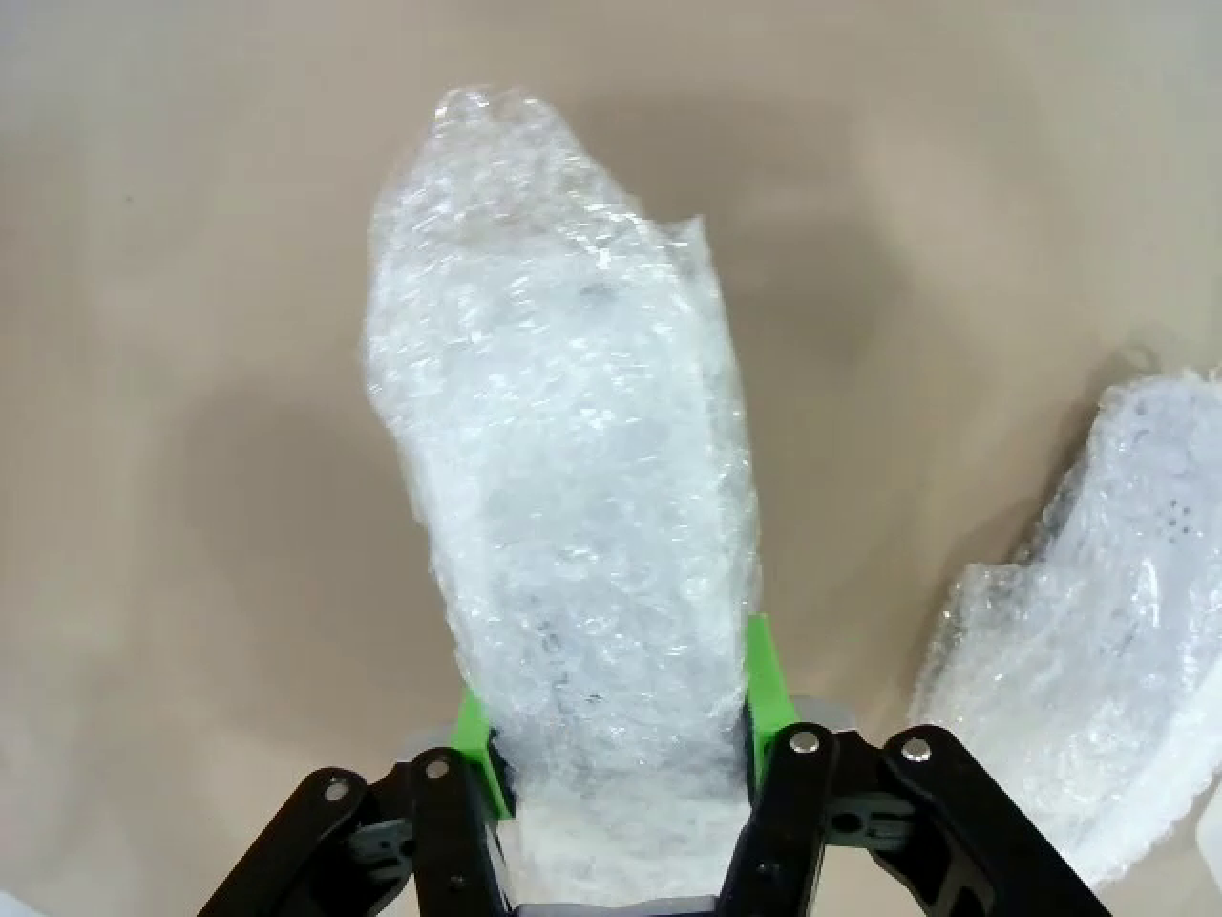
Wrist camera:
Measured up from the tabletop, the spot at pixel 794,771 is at 0.099 metres.
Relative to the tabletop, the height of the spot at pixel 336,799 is 0.102 metres.
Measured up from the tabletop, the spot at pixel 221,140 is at 0.000 metres.
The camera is 0.175 metres above the tabletop.
